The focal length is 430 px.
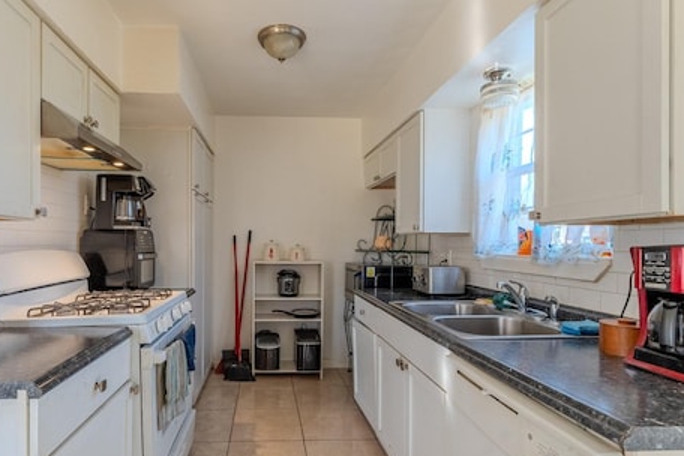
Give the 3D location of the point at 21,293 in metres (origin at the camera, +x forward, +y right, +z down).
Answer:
(1.61, -1.33, 0.27)

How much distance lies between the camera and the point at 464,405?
4.70 feet

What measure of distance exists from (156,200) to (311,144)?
172 cm

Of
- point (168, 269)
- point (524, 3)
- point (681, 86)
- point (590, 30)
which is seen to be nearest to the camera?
point (681, 86)

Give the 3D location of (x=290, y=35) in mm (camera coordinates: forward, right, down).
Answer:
(2440, -306, -1086)

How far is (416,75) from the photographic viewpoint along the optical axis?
2.74 meters

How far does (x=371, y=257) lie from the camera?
4.05 m

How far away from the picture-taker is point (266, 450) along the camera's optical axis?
2.38m

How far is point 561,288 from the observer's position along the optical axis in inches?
80.2

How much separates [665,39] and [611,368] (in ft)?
2.73

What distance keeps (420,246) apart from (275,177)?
4.93ft

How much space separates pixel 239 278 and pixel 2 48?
2920mm

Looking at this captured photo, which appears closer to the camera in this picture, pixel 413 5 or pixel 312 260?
pixel 413 5

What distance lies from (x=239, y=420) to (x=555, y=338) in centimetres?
207

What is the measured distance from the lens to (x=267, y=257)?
12.9ft

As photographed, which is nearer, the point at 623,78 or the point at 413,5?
the point at 623,78

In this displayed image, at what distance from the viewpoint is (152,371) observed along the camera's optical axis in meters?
1.62

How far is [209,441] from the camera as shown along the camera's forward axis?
8.03 feet

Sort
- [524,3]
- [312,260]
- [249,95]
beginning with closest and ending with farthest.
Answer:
[524,3] < [249,95] < [312,260]

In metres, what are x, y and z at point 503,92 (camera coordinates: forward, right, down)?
(2.20, 0.76, -0.65)

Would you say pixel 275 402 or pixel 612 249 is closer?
pixel 612 249

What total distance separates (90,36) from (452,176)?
2136 mm

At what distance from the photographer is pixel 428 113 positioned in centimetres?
276
